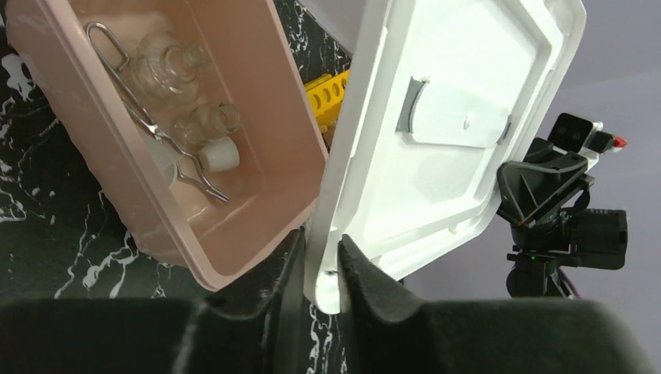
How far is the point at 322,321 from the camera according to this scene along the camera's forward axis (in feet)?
1.983

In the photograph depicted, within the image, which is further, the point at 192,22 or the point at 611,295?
the point at 611,295

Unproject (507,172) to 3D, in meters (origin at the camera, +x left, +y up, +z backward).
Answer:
(-0.172, 0.017, -0.315)

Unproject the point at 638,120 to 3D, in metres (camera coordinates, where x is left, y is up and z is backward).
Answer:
(-0.690, 0.154, -0.731)

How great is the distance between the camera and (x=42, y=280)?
0.291 metres

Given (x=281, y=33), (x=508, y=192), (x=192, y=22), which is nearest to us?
(x=508, y=192)

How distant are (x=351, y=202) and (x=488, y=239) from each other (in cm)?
80.7

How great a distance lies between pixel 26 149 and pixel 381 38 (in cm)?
33.1

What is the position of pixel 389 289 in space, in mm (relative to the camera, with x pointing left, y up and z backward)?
(-14, -22, -74)

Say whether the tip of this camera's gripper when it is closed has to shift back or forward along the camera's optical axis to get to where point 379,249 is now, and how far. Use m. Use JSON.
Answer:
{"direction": "forward", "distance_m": 0.059}

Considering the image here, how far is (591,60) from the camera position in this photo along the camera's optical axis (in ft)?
2.488

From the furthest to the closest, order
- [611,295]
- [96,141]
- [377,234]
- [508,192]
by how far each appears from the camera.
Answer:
[611,295], [508,192], [96,141], [377,234]

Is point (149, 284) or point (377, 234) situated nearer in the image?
point (377, 234)

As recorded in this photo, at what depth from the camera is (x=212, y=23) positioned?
0.383 metres

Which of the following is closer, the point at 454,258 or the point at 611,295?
the point at 611,295

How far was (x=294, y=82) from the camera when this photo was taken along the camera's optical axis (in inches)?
14.96

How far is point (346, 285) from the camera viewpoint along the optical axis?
8.2cm

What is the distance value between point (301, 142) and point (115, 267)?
0.241m

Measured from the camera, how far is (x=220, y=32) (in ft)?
1.265

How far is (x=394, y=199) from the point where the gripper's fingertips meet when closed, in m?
0.083

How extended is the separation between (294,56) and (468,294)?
68.6 centimetres

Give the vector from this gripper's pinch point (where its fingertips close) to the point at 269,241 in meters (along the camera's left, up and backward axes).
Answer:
(0.050, -0.030, -0.172)

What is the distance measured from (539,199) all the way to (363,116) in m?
0.316

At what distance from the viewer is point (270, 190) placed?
0.447 m

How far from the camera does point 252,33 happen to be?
371 millimetres

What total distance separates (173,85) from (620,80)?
96.4 cm

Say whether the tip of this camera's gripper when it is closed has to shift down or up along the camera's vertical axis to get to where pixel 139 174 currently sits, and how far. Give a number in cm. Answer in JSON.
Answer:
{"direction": "up", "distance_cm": 3.0}
